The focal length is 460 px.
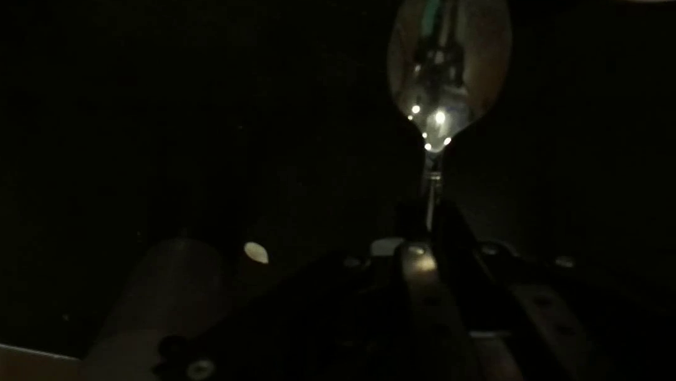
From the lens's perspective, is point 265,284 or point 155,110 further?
point 265,284

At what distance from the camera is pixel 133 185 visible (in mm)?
277

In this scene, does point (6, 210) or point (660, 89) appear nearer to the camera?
point (660, 89)

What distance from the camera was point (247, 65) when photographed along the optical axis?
234mm

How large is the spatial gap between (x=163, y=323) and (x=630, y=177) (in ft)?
0.963

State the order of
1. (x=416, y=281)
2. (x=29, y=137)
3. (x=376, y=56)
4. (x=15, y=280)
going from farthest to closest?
(x=15, y=280)
(x=29, y=137)
(x=376, y=56)
(x=416, y=281)

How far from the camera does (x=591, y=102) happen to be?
0.254 metres

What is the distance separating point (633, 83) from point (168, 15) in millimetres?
246

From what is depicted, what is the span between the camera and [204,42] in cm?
22.7

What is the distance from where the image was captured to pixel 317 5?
21.8cm

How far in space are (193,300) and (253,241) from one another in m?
0.055

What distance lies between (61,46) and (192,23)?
0.067 metres

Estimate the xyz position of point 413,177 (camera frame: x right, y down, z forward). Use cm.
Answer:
(4.6, -0.8, 28.1)

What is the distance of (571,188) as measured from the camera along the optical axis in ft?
0.957

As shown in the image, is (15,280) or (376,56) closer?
(376,56)

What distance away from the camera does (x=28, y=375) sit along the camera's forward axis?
369 millimetres

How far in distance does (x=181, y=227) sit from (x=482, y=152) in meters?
0.196

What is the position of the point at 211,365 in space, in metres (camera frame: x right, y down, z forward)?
(-0.024, 0.032, 0.086)

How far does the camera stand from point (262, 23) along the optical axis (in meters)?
0.222

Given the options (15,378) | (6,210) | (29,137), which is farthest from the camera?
(15,378)

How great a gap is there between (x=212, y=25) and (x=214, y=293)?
6.40 inches

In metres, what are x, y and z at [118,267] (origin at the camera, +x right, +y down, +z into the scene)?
(-0.152, 0.053, 0.319)

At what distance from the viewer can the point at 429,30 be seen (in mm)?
139
